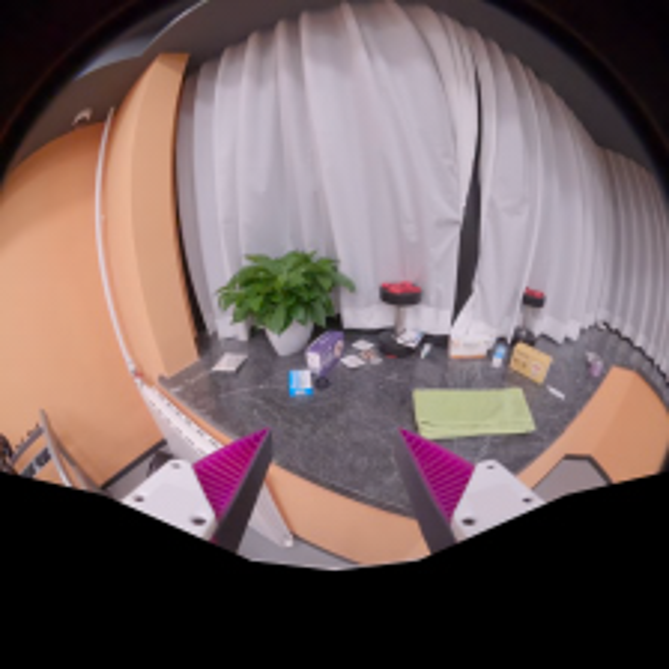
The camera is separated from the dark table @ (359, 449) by 61.3 cm.
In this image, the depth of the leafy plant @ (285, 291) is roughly 83.1 cm.
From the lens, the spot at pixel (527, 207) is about 68.5 cm away.
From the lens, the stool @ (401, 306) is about 92.1 cm away.
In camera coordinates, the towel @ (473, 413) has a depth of 65.7 cm.
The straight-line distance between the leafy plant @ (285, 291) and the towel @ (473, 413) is 69.5 cm.
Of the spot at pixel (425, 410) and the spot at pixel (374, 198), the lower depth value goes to the spot at pixel (425, 410).
